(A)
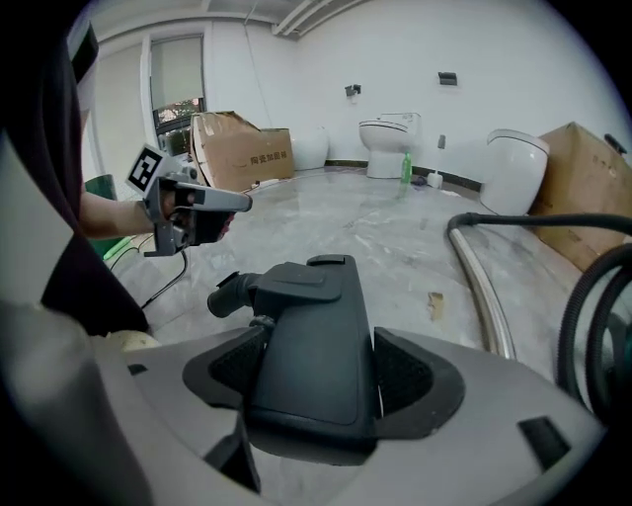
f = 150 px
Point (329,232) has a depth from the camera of 41.0 cm.
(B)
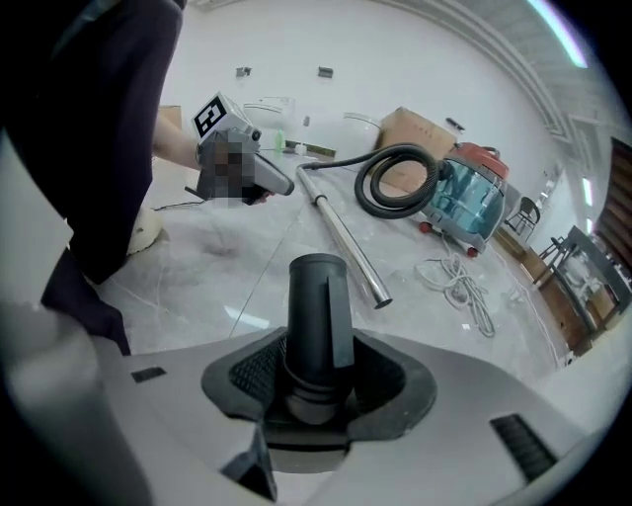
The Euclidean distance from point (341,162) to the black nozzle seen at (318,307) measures 102.8 cm.
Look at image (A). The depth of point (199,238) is 20.7 cm.
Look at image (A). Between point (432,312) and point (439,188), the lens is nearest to point (432,312).
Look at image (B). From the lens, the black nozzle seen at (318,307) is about 8.5 cm away.
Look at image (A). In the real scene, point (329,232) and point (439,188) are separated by 109.9 cm, point to point.
